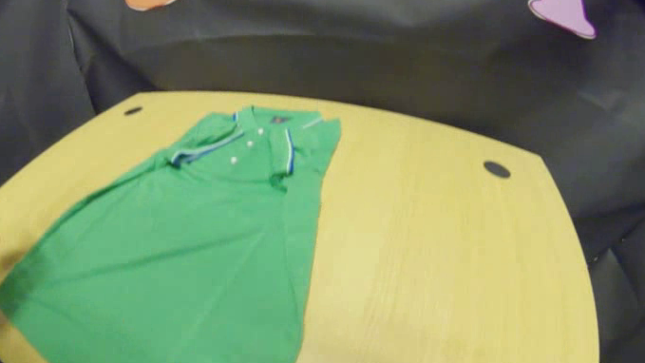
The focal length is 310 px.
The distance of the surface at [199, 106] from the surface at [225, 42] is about 0.20 m.
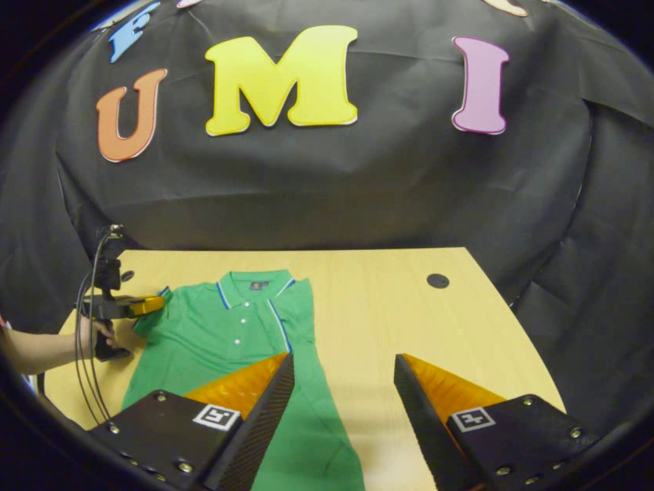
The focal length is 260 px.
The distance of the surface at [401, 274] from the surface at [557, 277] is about 0.59 m.
